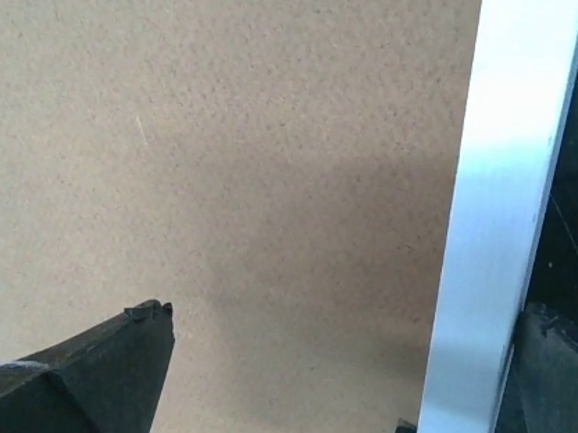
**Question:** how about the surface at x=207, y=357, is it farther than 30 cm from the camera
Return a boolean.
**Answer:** False

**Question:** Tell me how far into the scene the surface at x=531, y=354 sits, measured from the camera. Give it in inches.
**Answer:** 4.9 in

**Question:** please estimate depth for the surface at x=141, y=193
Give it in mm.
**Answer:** 197 mm

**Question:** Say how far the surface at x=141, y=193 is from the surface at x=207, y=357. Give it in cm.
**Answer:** 6.0 cm

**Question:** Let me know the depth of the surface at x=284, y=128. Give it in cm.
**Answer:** 16.3 cm

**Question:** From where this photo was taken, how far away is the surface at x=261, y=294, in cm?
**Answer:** 18.8 cm

